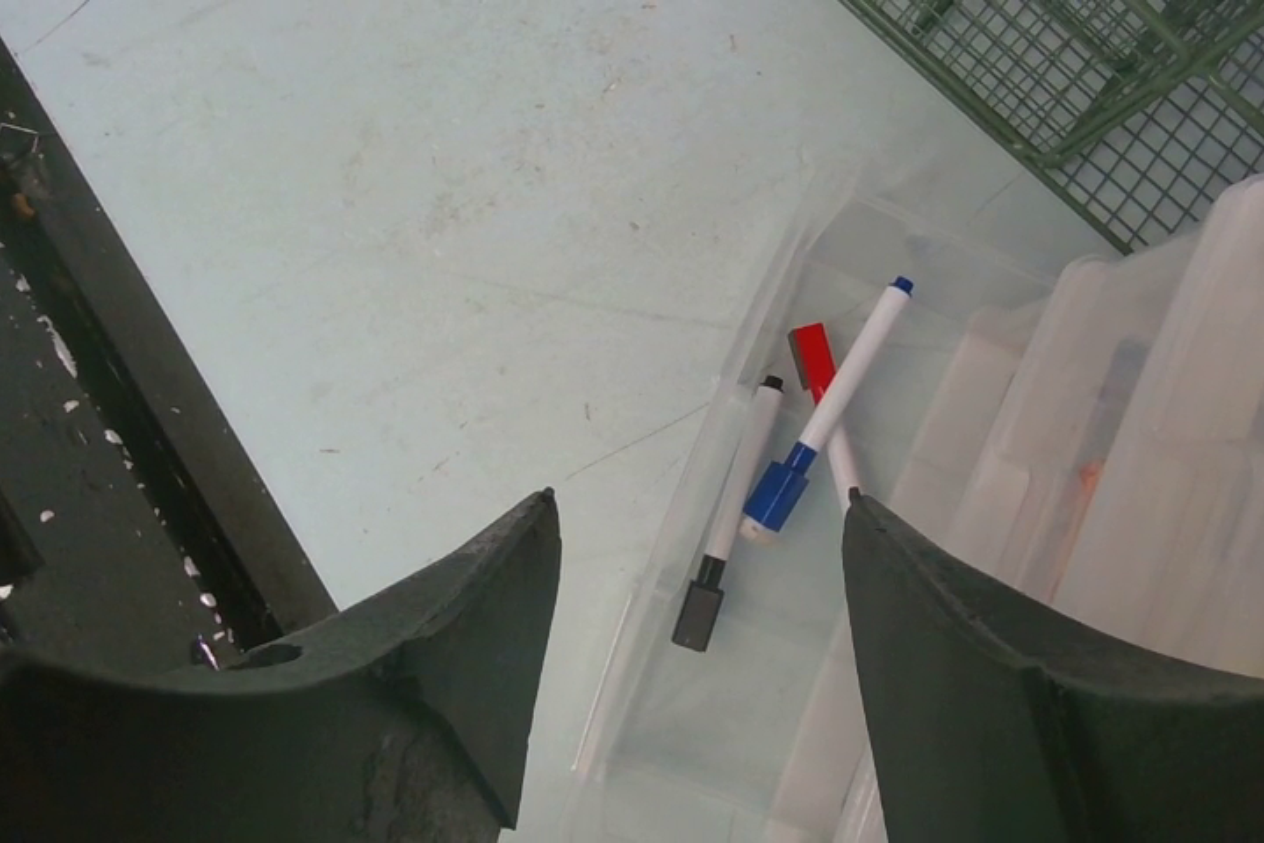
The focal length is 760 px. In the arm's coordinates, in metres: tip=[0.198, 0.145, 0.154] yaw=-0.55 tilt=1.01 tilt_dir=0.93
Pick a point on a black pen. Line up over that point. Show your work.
Black pen: pixel (731, 510)
Going straight down, the gripper lands at: (651, 507)
Offset right in the picture ≈ 0.029 m
Offset up in the picture ≈ -0.001 m
Picture right, in the arm's axes = (cos(yaw), sin(yaw)) = (cos(-0.55), sin(-0.55)) = (0.853, -0.523)
Picture up, in the arm's axes = (-sin(yaw), cos(yaw)) = (0.523, 0.853)
Move = offset right × picture right + offset up × picture up = 0.029 × (0.853, -0.523) + (-0.001) × (0.523, 0.853) = (0.024, -0.016) m
New position = tip + move = (0.198, 0.145) + (0.024, -0.016) = (0.222, 0.129) m
Distance to move = √(0.024² + (-0.016)²) = 0.029 m
Lined up already (within 0.02 m)? 0.029 ≥ 0.02, so no
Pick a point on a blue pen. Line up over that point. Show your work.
Blue pen: pixel (831, 404)
Going straight down, the gripper lands at: (651, 507)
Offset right in the picture ≈ 0.063 m
Offset up in the picture ≈ 0.037 m
Picture right, in the arm's axes = (cos(yaw), sin(yaw)) = (cos(-0.55), sin(-0.55)) = (0.853, -0.523)
Picture up, in the arm's axes = (-sin(yaw), cos(yaw)) = (0.523, 0.853)
Move = offset right × picture right + offset up × picture up = 0.063 × (0.853, -0.523) + 0.037 × (0.523, 0.853) = (0.073, -0.001) m
New position = tip + move = (0.198, 0.145) + (0.073, -0.001) = (0.271, 0.144) m
Distance to move = √(0.073² + (-0.001)²) = 0.073 m
Lined up already (within 0.02 m)? 0.073 ≥ 0.02, so no
